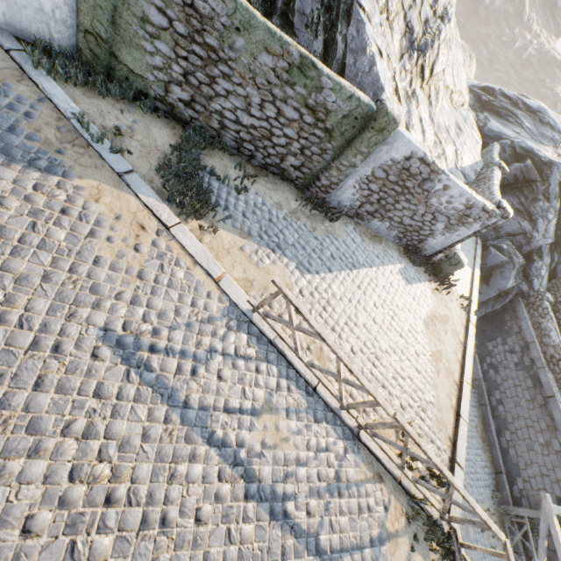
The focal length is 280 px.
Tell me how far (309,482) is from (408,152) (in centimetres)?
826

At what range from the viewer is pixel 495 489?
13.0 meters

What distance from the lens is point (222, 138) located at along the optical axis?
7598 millimetres

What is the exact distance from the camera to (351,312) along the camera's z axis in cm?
784

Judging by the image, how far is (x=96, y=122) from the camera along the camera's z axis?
5.95 m

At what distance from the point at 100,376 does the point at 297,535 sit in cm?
413

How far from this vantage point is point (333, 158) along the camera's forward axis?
314 inches

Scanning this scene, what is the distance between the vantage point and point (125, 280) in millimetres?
4918

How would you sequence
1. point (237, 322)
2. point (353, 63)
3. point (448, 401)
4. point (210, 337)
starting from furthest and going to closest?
point (448, 401) → point (353, 63) → point (237, 322) → point (210, 337)

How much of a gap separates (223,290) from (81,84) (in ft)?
17.8

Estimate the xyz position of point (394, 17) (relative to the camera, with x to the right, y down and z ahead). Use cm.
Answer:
(446, -1028, 1095)

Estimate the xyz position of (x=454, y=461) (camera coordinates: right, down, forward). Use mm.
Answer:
(4597, 4782, 7410)

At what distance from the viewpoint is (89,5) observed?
5.39 metres

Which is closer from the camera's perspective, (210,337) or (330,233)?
(210,337)

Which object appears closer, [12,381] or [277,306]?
[12,381]

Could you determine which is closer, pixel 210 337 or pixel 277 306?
pixel 210 337

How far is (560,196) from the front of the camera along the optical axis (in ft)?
53.6

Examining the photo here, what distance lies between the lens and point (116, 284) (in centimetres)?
480

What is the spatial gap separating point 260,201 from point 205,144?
2.05m

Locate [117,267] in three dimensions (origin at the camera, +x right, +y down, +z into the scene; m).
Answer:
(-2.87, -0.22, 4.93)

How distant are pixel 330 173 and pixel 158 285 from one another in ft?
19.1

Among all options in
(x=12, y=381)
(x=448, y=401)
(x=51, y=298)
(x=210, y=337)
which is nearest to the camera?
(x=12, y=381)

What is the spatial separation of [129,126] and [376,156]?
20.7 feet
